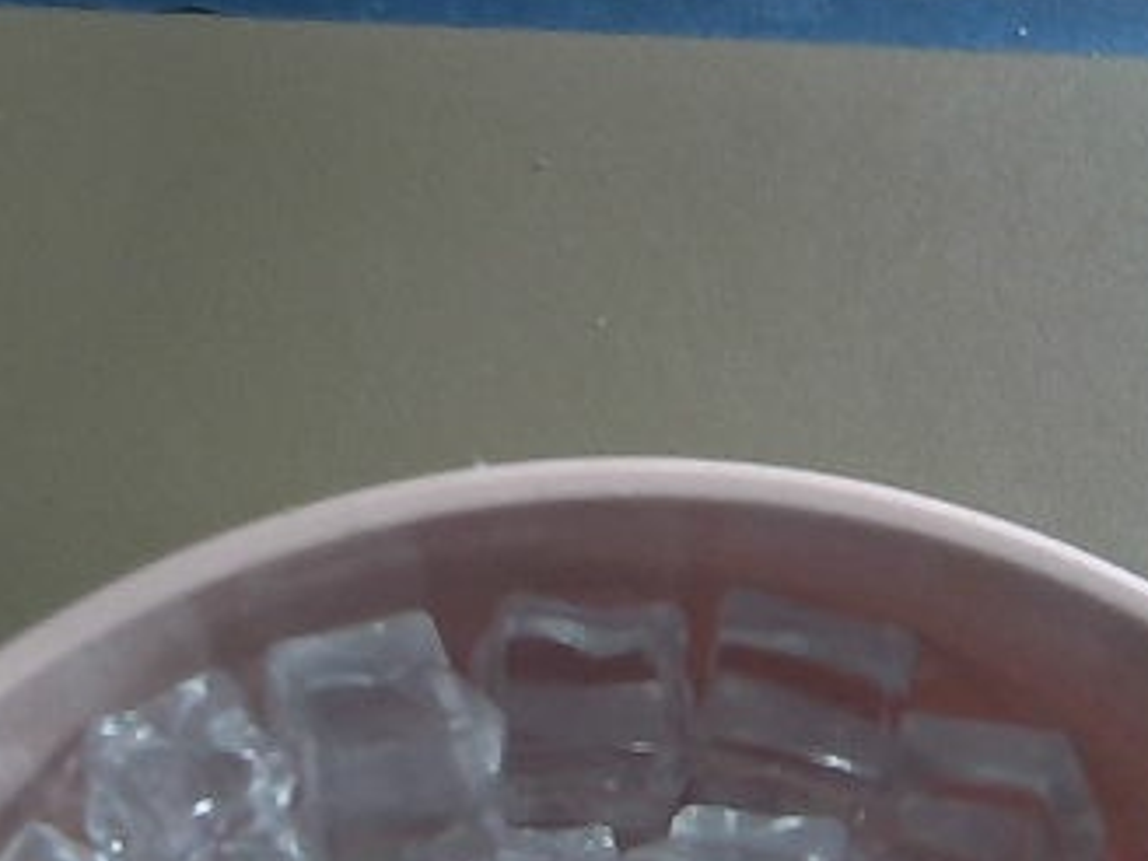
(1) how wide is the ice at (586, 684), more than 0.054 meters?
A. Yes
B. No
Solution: B
